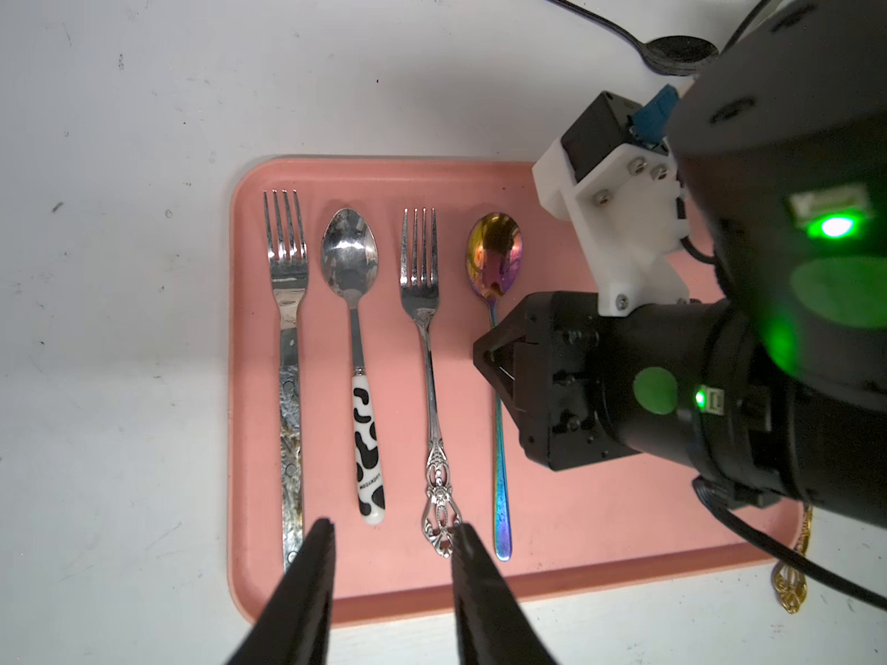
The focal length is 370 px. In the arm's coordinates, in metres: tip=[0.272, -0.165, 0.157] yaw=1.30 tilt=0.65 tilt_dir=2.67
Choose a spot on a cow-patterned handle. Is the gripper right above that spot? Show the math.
Cow-patterned handle: pixel (367, 444)
Spot straight below the gripper: (365, 453)
Gap right in the image ≈ 0.002 m
Gap up in the image ≈ 0.006 m
Image right, in the arm's axes = (cos(yaw), sin(yaw)) = (cos(1.30), sin(1.30)) = (0.267, 0.964)
Image up, in the arm's axes = (-sin(yaw), cos(yaw)) = (-0.964, 0.267)
Move = gap right × image right + gap up × image up = 0.002 × (0.267, 0.964) + 0.006 × (-0.964, 0.267) = (-0.005, 0.004) m
Goal = tip + move = (0.272, -0.165) + (-0.005, 0.004) = (0.267, -0.161) m
Distance to move = √((-0.005)² + 0.004²) = 0.006 m
Lined up (within 0.02 m)? 0.006 < 0.02, so yes
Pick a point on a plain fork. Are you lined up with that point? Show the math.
Plain fork: pixel (287, 288)
Spot straight below the gripper: (365, 453)
Gap right in the image ≈ -0.051 m
Gap up in the image ≈ 0.097 m
Image right, in the arm's axes = (cos(yaw), sin(yaw)) = (cos(1.30), sin(1.30)) = (0.267, 0.964)
Image up, in the arm's axes = (-sin(yaw), cos(yaw)) = (-0.964, 0.267)
Move = gap right × image right + gap up × image up = -0.051 × (0.267, 0.964) + 0.097 × (-0.964, 0.267) = (-0.107, -0.023) m
Goal = tip + move = (0.272, -0.165) + (-0.107, -0.023) = (0.165, -0.188) m
Distance to move = √((-0.107)² + (-0.023)²) = 0.109 m
Lined up (within 0.02 m)? 0.109 ≥ 0.02, so no
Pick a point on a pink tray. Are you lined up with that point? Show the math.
Pink tray: pixel (591, 518)
Spot straight below the gripper: (365, 453)
Gap right in the image ≈ 0.152 m
Gap up in the image ≈ -0.046 m
Image right, in the arm's axes = (cos(yaw), sin(yaw)) = (cos(1.30), sin(1.30)) = (0.267, 0.964)
Image up, in the arm's axes = (-sin(yaw), cos(yaw)) = (-0.964, 0.267)
Move = gap right × image right + gap up × image up = 0.152 × (0.267, 0.964) + (-0.046) × (-0.964, 0.267) = (0.085, 0.134) m
Goal = tip + move = (0.272, -0.165) + (0.085, 0.134) = (0.357, -0.031) m
Distance to move = √(0.085² + 0.134²) = 0.159 m
Lined up (within 0.02 m)? 0.159 ≥ 0.02, so no
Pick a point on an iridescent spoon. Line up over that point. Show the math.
Iridescent spoon: pixel (494, 254)
Spot straight below the gripper: (365, 453)
Gap right in the image ≈ 0.082 m
Gap up in the image ≈ 0.116 m
Image right, in the arm's axes = (cos(yaw), sin(yaw)) = (cos(1.30), sin(1.30)) = (0.267, 0.964)
Image up, in the arm's axes = (-sin(yaw), cos(yaw)) = (-0.964, 0.267)
Move = gap right × image right + gap up × image up = 0.082 × (0.267, 0.964) + 0.116 × (-0.964, 0.267) = (-0.090, 0.110) m
Goal = tip + move = (0.272, -0.165) + (-0.090, 0.110) = (0.182, -0.055) m
Distance to move = √((-0.090)² + 0.110²) = 0.142 m
Lined up before moving (within 0.02 m)? 0.142 ≥ 0.02, so no
